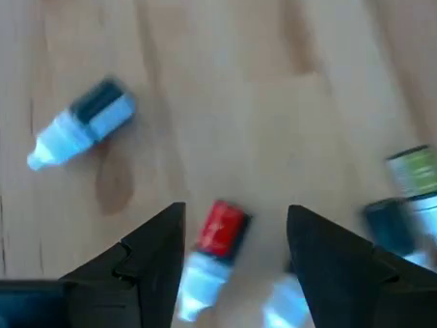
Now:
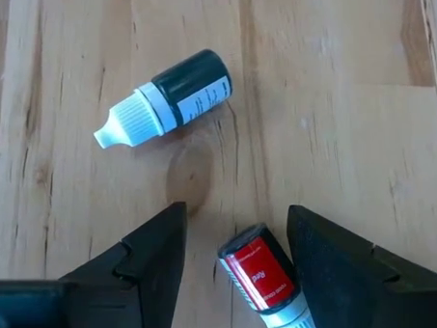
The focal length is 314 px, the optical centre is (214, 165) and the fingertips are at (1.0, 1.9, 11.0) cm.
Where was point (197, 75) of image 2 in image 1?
[101, 100]
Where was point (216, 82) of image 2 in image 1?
[118, 103]
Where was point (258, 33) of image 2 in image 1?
[157, 53]
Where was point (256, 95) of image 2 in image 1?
[163, 105]
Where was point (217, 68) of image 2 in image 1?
[115, 91]
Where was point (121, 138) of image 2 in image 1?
[48, 159]
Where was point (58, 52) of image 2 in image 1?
out of view
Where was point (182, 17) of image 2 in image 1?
[93, 52]
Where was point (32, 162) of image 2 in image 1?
out of view
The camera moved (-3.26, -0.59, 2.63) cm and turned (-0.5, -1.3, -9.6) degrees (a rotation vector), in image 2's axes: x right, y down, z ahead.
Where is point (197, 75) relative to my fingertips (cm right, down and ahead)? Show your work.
Same point in image 1: (101, 100)
Lens distortion: small
Without the rotation = (101, 100) rotated by (0.5, 1.3, 9.6) degrees = (121, 80)
Shift in x = 121 − 197 = -76 px
Pixels from centre = 121 − 214 = -93 px
Depth = (focal length × move right − pixels from centre × move ahead) ÷ shift = (314 × (-3.26) − (-93) × 2.63) ÷ (-76) = (-1023.64 − (-244.59)) ÷ (-76) = -779.05 ÷ (-76) = 10.3 cm
Right of the camera = (x − centre x) × depth ÷ focal length = (197 − 214) × 10.3 ÷ 314 = -0.6 cm
Down from the camera = (y − centre y) × depth ÷ focal length = (75 − 165) × 10.3 ÷ 314 = -3.0 cm
Offset = (right, down, depth) − fingertips = (-0.6, -3.0, 10.3) − (1.0, 1.9, 11.0) = (-1.6, -4.9, -0.7) cm
If I closed now, would that point be between the fingertips? no
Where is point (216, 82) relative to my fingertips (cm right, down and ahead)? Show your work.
Same point in image 1: (118, 103)
Lens distortion: small
Without the rotation = (118, 103) rotated by (0.5, 1.3, 9.6) degrees = (137, 86)
Shift in x = 137 − 216 = -79 px
Pixels from centre = 137 − 214 = -77 px
Depth = (focal length × move right − pixels from centre × move ahead) ÷ shift = (314 × (-3.26) − (-77) × 2.63) ÷ (-79) = (-1023.64 − (-202.51)) ÷ (-79) = -821.13 ÷ (-79) = 10.4 cm
Right of the camera = (x − centre x) × depth ÷ focal length = (216 − 214) × 10.4 ÷ 314 = 0.1 cm
Down from the camera = (y − centre y) × depth ÷ focal length = (82 − 165) × 10.4 ÷ 314 = -2.7 cm
Offset = (right, down, depth) − fingertips = (0.1, -2.7, 10.4) − (1.0, 1.9, 11.0) = (-0.9, -4.6, -0.6) cm
If I closed now, would that point be between the fingertips? no
